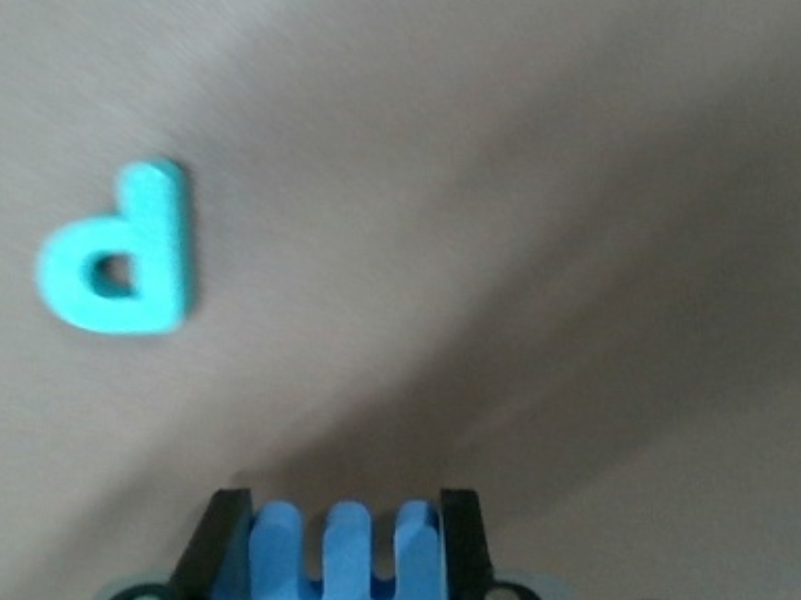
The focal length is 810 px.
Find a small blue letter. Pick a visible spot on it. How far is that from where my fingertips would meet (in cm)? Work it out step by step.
Where the fingertips would meet: pixel (342, 535), depth: about 16.4 cm
Small blue letter: pixel (147, 235), depth: about 14.7 cm
Ahead = object depth - fingertip depth = 14.7 - 16.4 = -1.7 cm
Right of the fingertips: about -3.4 cm
Down from the fingertips: about -6.1 cm
Straight-line distance = sqrt(ahead^2 + right^2 + down^2) = sqrt((-1.7)^2 + (-3.4)^2 + (-6.1)^2) = 7.2 cm
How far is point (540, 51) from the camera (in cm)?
15.0
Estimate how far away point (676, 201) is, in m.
0.155
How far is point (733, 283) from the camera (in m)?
0.158
